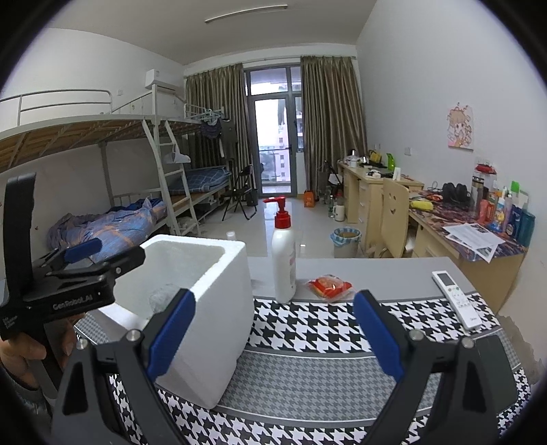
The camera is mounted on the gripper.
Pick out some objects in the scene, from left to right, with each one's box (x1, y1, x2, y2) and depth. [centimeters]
1. white foam box: [93, 235, 254, 409]; 21.4 cm
2. black folding chair: [222, 164, 257, 221]; 325.0 cm
3. trash can: [245, 189, 258, 207]; 342.6 cm
4. white pump bottle: [264, 196, 296, 303]; 34.2 cm
5. clear plastic bag: [307, 275, 355, 302]; 38.5 cm
6. trash can: [330, 227, 361, 258]; 165.9 cm
7. wooden desk: [338, 162, 424, 252]; 179.5 cm
8. wooden chair: [375, 178, 416, 258]; 99.1 cm

